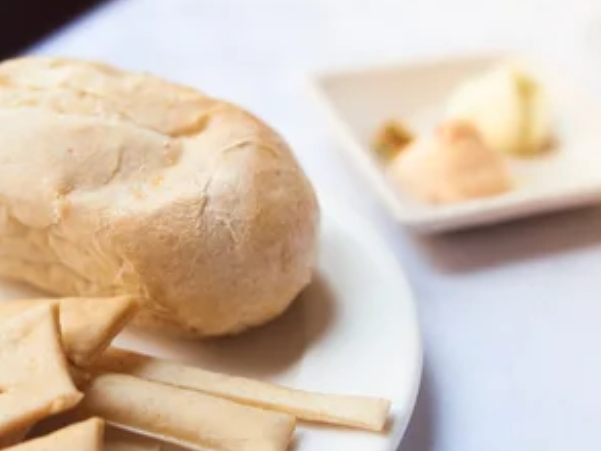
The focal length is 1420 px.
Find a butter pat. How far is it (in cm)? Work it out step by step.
Location: (505, 109)
Edges: (458, 87), (552, 136)
Span in pixels = √((552 - 458)² + (136 - 87)²) = 106 px
True span ≈ 3.5 cm
Distance = focal length × true span / span in pixels = 1420 × 3.5 / 106 = 46.9 cm
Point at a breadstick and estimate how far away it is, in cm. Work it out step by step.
Location: (253, 392)
Edges: (101, 359), (386, 419)
Span in pixels = √((386 - 101)² + (419 - 359)²) = 291 px
True span ≈ 6.5 cm
Distance = focal length × true span / span in pixels = 1420 × 6.5 / 291 = 31.7 cm
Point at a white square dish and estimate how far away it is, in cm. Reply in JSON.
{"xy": [538, 181], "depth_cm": 44.6}
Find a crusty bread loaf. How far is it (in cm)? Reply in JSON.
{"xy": [113, 193], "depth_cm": 34.1}
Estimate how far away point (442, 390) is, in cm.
35.8
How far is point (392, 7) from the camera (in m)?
0.588
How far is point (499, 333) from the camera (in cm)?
37.7
